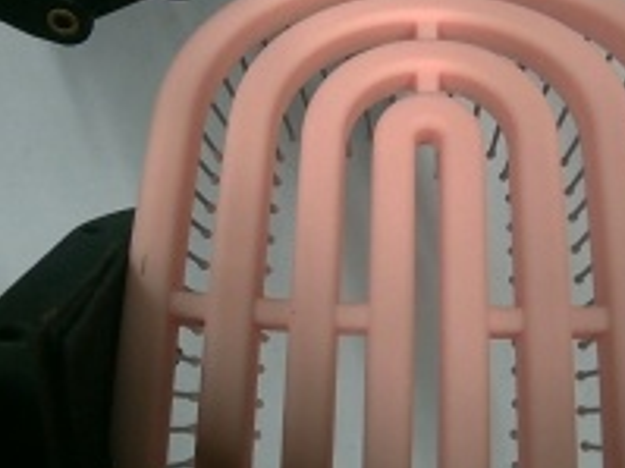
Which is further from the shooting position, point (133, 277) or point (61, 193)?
point (61, 193)

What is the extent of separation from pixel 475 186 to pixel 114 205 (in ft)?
0.381

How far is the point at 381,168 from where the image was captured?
76 mm

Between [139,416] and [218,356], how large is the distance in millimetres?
13

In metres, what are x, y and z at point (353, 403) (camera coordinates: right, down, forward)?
(0.010, 0.042, 0.167)

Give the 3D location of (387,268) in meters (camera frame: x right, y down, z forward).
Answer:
(0.008, 0.004, 0.072)

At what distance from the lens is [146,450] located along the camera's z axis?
0.076 meters

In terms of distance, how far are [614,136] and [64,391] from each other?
6.3 cm

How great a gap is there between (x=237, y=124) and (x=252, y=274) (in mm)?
18

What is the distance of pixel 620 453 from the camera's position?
6.5 centimetres

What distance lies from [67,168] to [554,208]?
13.1cm

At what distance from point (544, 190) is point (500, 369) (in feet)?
0.327

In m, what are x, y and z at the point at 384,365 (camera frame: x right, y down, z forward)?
(0.008, 0.014, 0.071)

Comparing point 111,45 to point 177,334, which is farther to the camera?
point 111,45

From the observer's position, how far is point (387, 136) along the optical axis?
0.077 meters

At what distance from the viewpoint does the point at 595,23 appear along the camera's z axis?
8.1 centimetres

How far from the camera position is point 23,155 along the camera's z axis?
17.2 centimetres

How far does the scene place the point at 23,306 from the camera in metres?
0.071

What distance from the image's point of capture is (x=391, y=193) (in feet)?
0.247

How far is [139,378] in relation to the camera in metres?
0.077
